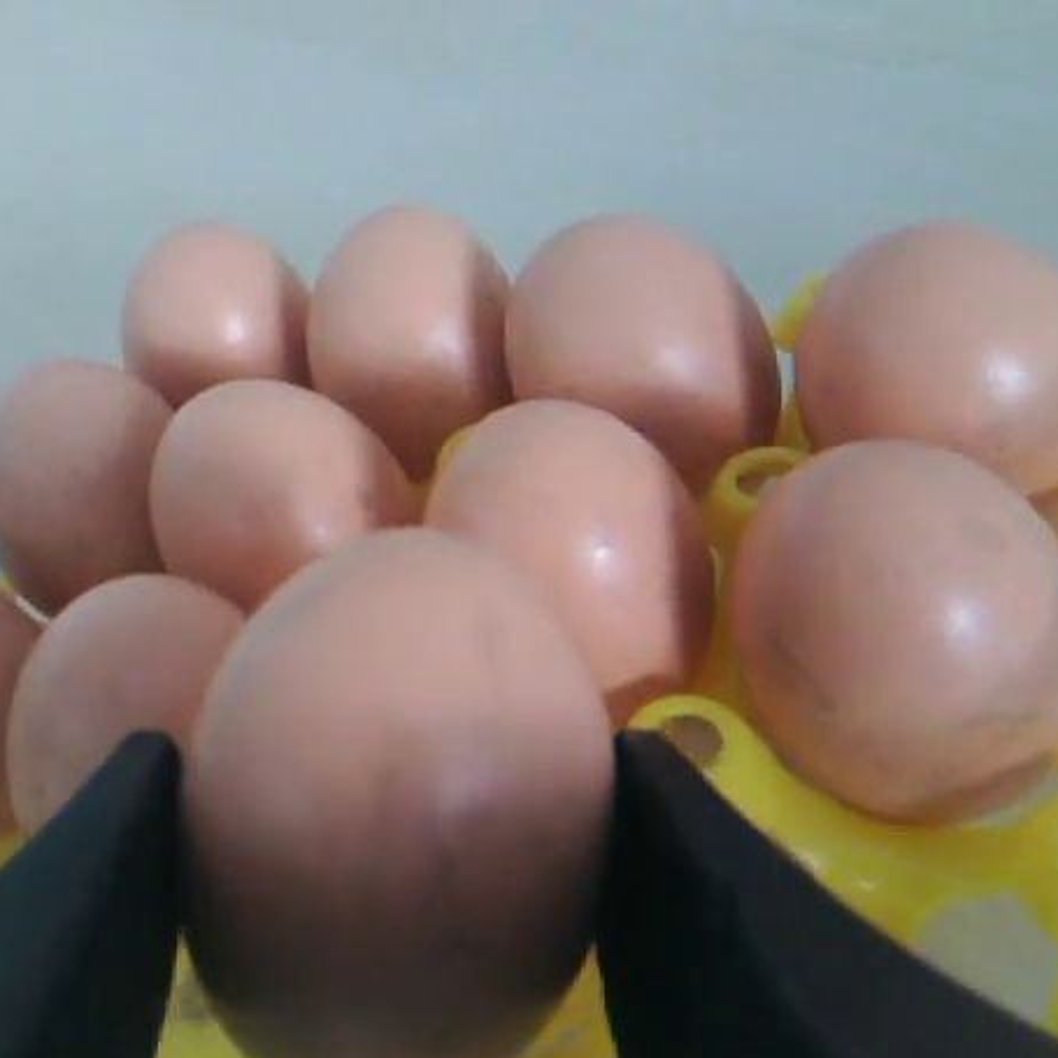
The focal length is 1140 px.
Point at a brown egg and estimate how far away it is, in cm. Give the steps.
Location: (396, 784)
Edges: (182, 790), (600, 853)
Apparent size = √((600 - 182)² + (853 - 790)²) = 423 px
Real size ≈ 3.9 cm
Distance from the camera = focal length · real size / apparent size = 1140 · 3.9 / 423 = 10.5 cm
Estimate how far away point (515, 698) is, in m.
0.102
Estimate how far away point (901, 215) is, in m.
0.290
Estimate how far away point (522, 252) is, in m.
0.329
